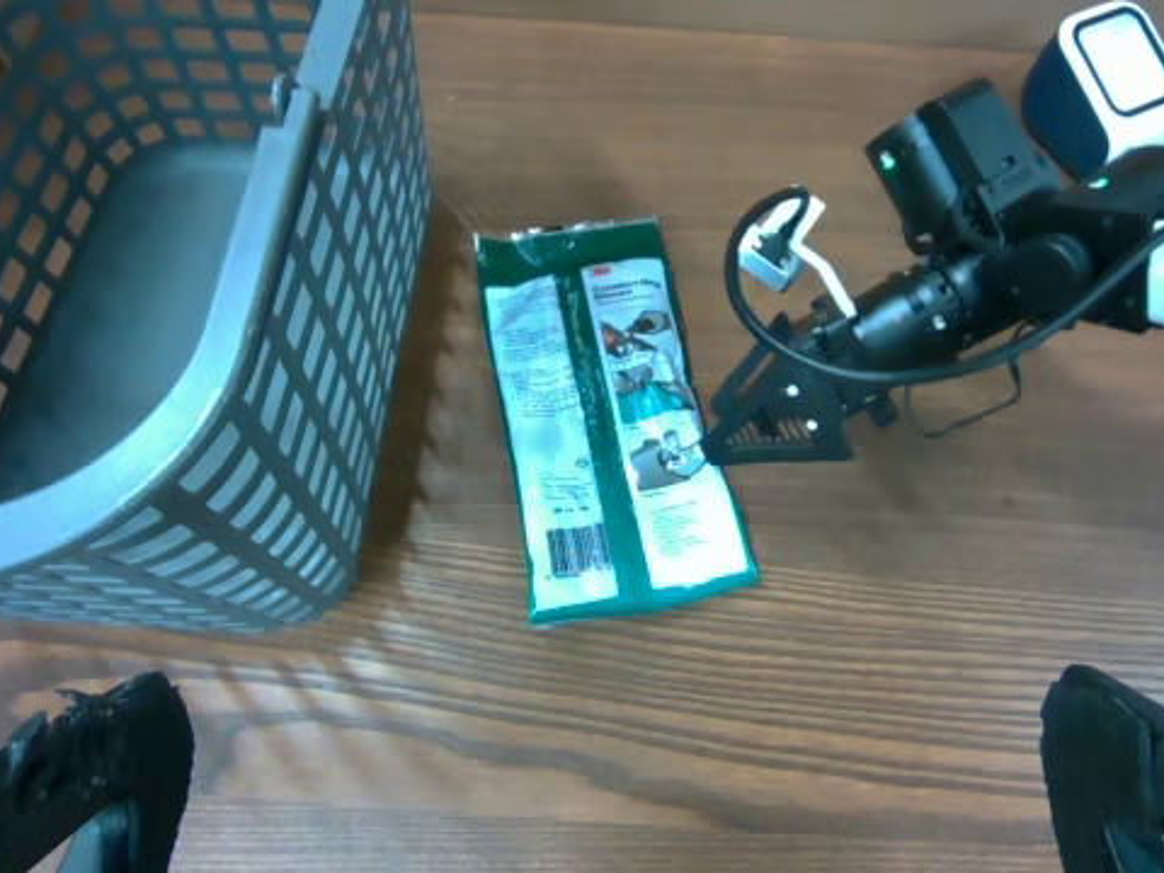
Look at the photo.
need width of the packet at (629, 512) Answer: roughly 12 cm
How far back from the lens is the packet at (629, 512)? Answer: roughly 48 cm
